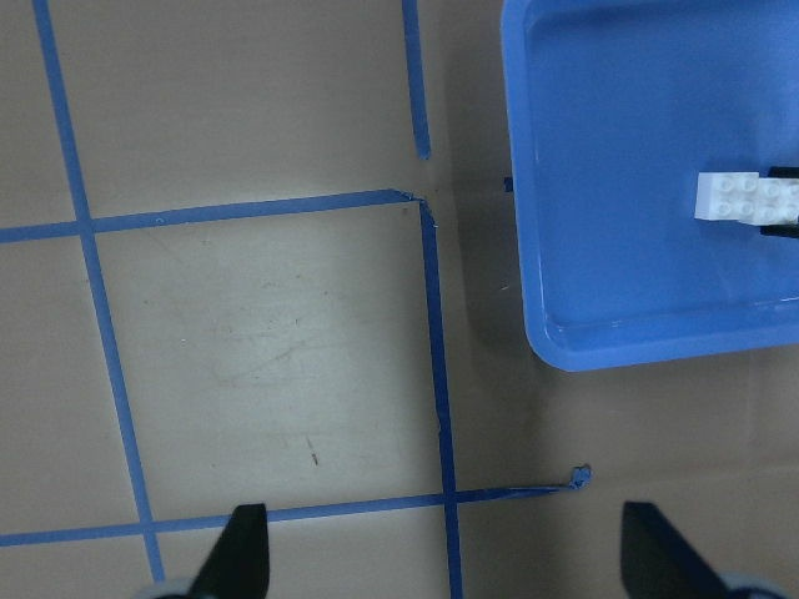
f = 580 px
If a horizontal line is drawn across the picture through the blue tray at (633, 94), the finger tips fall below it.
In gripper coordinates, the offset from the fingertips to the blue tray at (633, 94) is 14.3cm right, 17.2cm up and 25.8cm forward.
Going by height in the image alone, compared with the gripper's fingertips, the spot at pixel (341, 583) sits lower.
